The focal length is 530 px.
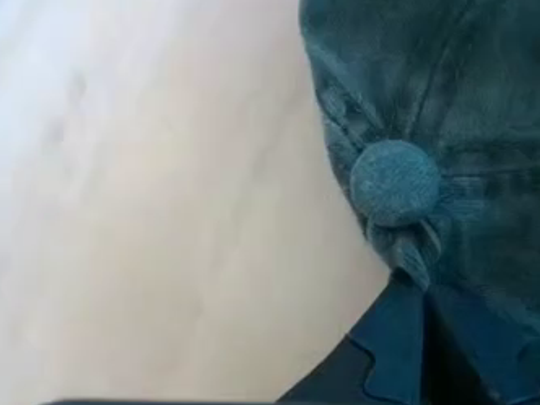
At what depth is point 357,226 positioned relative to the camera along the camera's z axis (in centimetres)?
14.8

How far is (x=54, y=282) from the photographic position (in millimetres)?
164

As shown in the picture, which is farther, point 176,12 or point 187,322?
point 176,12

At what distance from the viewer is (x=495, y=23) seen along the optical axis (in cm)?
13.1

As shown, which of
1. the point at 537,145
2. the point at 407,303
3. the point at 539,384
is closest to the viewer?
the point at 539,384

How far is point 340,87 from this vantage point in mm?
131

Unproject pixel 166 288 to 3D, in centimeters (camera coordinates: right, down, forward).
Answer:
(-2.9, 2.5, 15.6)

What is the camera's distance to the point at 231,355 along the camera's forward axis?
0.148 meters

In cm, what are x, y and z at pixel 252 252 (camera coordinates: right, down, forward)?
(-0.4, 1.4, 15.3)

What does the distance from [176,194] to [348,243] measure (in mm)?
53

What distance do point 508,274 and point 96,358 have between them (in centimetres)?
11.5

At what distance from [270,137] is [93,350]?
0.078 metres

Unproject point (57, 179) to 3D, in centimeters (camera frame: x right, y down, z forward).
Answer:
(-6.3, -0.7, 17.1)

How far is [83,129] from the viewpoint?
0.173 m

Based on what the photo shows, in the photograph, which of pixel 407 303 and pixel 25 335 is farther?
pixel 25 335

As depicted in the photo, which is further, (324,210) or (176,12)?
(176,12)

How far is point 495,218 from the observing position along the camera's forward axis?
0.415ft

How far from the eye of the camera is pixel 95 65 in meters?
0.177

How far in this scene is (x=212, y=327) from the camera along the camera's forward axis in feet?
0.495

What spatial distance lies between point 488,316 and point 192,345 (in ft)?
0.310

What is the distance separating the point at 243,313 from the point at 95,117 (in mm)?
77

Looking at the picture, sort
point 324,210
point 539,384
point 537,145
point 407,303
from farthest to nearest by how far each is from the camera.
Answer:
point 324,210
point 537,145
point 407,303
point 539,384
